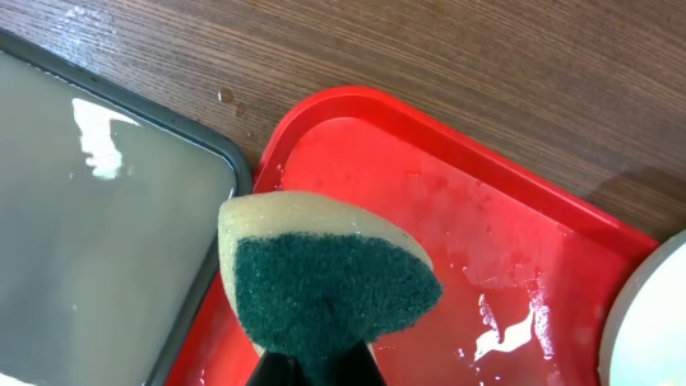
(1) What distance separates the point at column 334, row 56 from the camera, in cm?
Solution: 23.7 cm.
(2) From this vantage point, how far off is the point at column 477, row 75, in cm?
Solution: 25.5 cm.
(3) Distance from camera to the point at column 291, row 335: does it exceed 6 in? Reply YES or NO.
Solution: NO.
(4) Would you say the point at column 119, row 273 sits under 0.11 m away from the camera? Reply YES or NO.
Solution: NO.
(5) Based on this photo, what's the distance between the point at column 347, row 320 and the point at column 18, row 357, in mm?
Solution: 217 mm.
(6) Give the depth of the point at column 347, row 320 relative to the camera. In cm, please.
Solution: 8.1 cm.
